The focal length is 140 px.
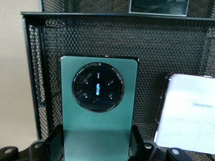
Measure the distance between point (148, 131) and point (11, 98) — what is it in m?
0.31

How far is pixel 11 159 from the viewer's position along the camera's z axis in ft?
0.31

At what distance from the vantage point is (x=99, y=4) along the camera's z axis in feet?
0.80

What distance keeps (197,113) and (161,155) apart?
66mm

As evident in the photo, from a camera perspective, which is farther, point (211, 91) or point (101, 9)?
point (101, 9)

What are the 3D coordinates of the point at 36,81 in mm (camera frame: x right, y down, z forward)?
(-70, 1, 135)

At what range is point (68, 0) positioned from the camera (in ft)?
0.67

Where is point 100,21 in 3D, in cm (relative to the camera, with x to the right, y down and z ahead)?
(-0.7, -5.2, 12.0)

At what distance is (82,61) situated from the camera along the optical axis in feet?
0.39

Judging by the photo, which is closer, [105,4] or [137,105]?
[105,4]

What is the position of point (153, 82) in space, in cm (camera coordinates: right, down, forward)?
(9.2, 0.4, 27.7)

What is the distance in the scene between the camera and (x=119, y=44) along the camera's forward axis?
0.26 m

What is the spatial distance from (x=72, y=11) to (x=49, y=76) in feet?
0.42

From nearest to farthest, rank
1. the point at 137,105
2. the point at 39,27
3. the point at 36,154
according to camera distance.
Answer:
1. the point at 36,154
2. the point at 39,27
3. the point at 137,105

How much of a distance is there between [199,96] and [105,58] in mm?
100

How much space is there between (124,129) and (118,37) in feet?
0.58

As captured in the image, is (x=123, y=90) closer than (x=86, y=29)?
Yes

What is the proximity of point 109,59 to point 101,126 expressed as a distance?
0.07m

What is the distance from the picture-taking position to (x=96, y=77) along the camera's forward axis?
0.12 meters

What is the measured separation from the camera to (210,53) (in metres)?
0.26

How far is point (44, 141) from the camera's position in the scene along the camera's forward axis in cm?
11.9

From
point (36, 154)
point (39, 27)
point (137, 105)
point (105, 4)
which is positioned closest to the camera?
point (36, 154)

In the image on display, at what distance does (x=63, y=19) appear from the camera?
120mm
